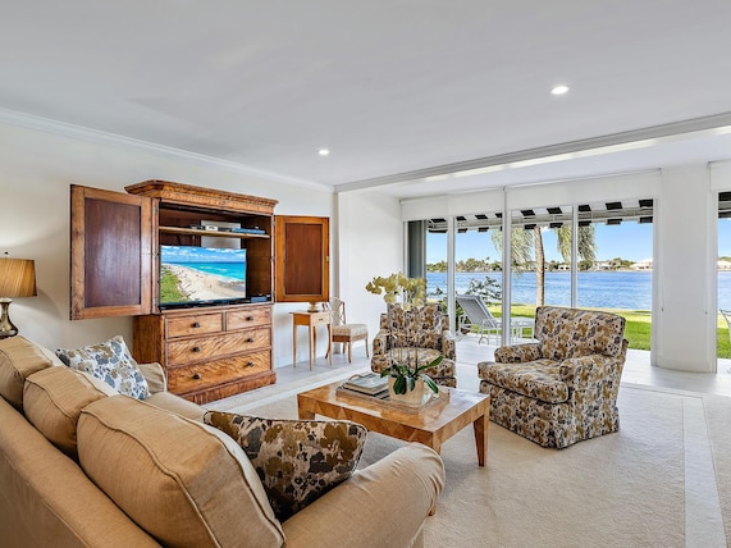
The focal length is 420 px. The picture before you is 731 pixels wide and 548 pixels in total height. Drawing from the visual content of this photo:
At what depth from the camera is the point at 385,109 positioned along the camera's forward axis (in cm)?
325

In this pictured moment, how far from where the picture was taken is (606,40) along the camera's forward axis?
2.26 meters

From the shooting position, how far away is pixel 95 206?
3171mm

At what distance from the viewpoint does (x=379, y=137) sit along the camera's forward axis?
3933 mm

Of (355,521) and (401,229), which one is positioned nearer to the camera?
(355,521)

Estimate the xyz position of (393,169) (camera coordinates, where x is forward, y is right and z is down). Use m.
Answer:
(5.20, 0.35, -1.29)

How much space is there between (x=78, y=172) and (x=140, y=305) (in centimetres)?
129

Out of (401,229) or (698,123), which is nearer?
(698,123)

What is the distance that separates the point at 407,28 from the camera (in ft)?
7.05

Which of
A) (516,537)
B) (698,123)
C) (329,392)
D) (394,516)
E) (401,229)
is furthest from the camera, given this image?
(401,229)

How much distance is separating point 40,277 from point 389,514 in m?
3.55

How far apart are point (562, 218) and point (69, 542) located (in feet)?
21.2

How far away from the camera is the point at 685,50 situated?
2372 millimetres

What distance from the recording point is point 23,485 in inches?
42.3

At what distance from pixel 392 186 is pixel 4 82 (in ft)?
13.2

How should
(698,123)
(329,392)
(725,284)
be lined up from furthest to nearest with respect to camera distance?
(725,284) → (698,123) → (329,392)

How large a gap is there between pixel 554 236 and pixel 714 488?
14.1 feet

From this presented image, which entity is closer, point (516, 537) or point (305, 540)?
point (305, 540)

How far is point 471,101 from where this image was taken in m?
3.10

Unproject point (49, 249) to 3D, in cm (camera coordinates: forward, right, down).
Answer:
(343, -260, -21)

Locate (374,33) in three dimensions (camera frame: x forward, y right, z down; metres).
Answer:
(2.20, 0.05, -1.26)

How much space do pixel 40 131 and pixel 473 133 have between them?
363 centimetres

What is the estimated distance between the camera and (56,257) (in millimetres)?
3472
